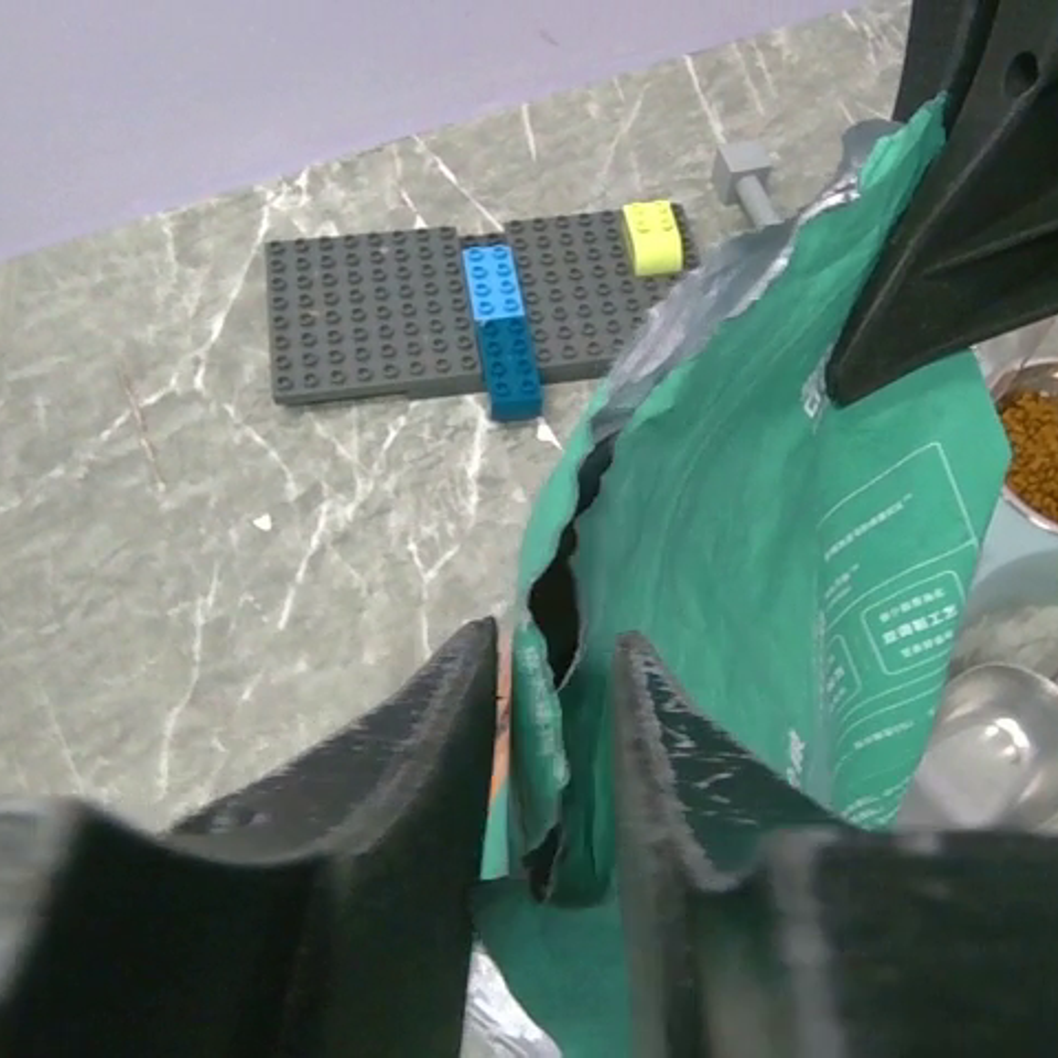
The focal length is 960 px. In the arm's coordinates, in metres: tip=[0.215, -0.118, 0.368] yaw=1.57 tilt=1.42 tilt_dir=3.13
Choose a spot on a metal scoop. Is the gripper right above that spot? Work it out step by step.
Metal scoop: at (1003, 772)
Where the gripper would land: (556, 646)
Gap right in the image ≈ 0.255 m
Gap up in the image ≈ 0.090 m (measured in the arm's xy plane; from this camera angle, the point appears below the landing spot)
Image right, in the arm's axes = (cos(yaw), sin(yaw)) = (cos(1.57), sin(1.57)) = (0.001, 1.000)
Image up, in the arm's axes = (-sin(yaw), cos(yaw)) = (-1.000, 0.001)
Move = gap right × image right + gap up × image up = 0.255 × (0.001, 1.000) + 0.090 × (-1.000, 0.001) = (-0.090, 0.255) m
New position = tip + move = (0.215, -0.118) + (-0.090, 0.255) = (0.125, 0.137) m
Distance to move = √((-0.090)² + 0.255²) = 0.270 m
Lined up (within 0.02 m)? 0.270 ≥ 0.02, so no
